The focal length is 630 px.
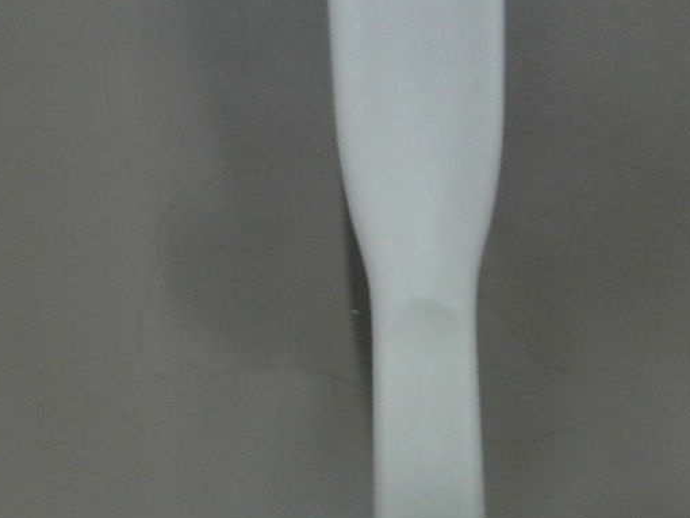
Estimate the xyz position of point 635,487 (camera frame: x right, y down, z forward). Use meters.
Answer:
(0.107, 0.084, 0.228)

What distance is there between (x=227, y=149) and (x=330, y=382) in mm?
92

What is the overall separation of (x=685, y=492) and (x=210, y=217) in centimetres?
20.1

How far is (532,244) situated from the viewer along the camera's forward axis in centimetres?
21.9

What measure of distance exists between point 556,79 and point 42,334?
0.207 metres

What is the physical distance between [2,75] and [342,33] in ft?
0.482

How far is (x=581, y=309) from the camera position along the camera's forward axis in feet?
0.726

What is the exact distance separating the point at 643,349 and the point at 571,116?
87 mm

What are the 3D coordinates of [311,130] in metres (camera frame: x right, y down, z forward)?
(-0.012, -0.045, 0.220)

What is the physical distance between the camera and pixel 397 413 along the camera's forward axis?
13.9 cm

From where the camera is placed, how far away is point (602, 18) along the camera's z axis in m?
0.208

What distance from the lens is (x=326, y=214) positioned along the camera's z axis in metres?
0.224

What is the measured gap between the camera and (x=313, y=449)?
9.26 inches

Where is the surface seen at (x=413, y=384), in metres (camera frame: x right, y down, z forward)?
(0.015, 0.028, 0.138)

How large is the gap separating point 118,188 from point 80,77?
41 millimetres

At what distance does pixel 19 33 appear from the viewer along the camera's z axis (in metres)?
0.223

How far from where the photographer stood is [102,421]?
0.240m

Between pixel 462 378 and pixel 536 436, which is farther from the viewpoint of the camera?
pixel 536 436

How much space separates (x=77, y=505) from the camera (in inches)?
9.66
